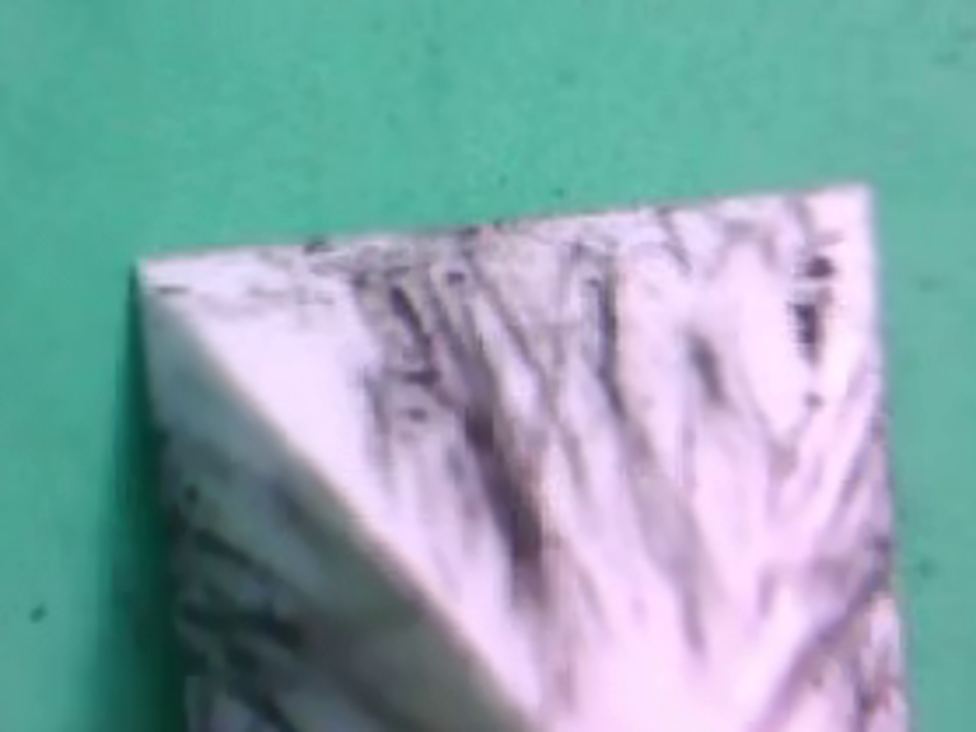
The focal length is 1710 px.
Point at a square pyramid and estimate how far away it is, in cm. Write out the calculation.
Position in the image: (533, 502)
Opposite edges: (178, 614), (891, 543)
Apparent size = √((891 - 178)² + (614 - 543)²) = 717 px
Physical size ≈ 6.2 cm
Depth = focal length × physical size / apparent size = 1710 × 6.2 / 717 = 14.8 cm
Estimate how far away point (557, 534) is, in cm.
14.4
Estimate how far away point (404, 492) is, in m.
0.143
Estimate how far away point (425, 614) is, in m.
0.144
